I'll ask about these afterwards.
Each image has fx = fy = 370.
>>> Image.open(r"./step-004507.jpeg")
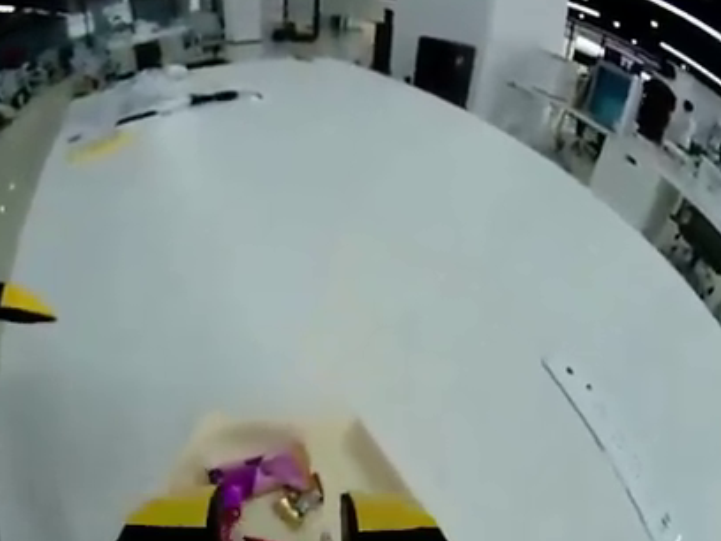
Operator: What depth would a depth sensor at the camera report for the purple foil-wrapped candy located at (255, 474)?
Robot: roughly 0.23 metres
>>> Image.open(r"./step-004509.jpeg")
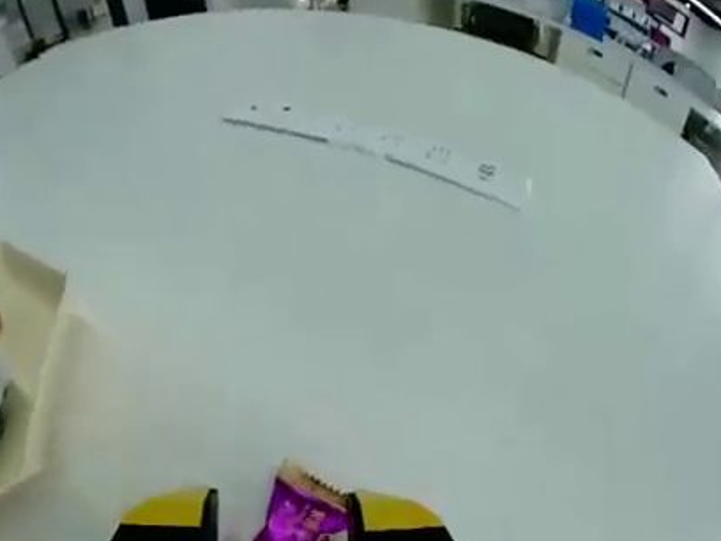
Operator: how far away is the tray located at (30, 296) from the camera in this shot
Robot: roughly 0.18 metres
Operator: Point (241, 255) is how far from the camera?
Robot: roughly 0.22 metres
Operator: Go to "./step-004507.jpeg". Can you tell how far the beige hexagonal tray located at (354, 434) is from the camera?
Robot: roughly 0.27 metres
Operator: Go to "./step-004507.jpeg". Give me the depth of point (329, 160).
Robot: roughly 0.68 metres
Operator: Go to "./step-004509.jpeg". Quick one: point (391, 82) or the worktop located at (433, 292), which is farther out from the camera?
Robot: point (391, 82)
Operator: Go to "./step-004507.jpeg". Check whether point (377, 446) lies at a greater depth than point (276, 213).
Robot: no
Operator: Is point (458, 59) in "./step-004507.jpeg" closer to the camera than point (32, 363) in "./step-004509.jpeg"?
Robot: no
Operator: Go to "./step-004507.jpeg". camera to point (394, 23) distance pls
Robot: roughly 2.77 metres
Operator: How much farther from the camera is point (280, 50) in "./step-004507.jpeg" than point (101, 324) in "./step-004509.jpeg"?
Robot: 4.98 metres
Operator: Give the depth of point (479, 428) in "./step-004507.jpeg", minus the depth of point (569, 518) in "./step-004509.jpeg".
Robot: 0.18 metres
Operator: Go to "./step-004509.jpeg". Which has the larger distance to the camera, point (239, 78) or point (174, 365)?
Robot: point (239, 78)
